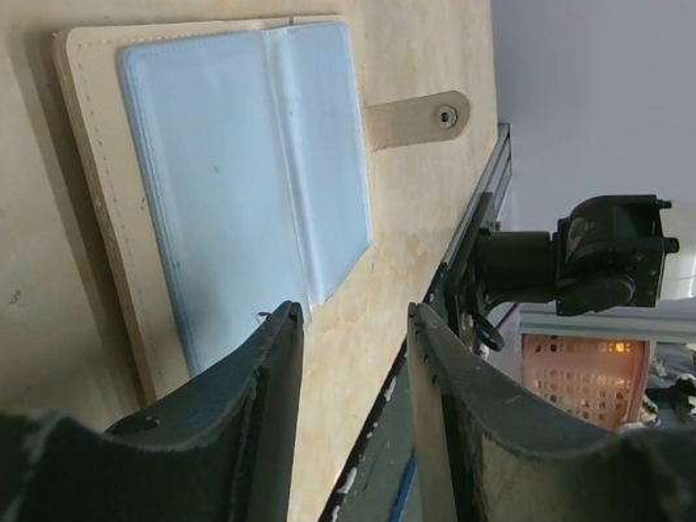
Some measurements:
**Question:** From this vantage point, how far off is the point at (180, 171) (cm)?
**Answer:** 13.7 centimetres.

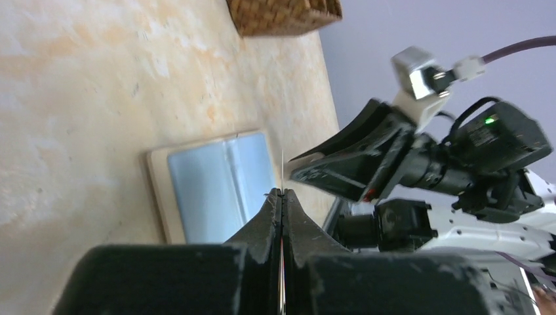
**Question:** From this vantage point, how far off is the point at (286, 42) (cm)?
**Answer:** 44.6 centimetres.

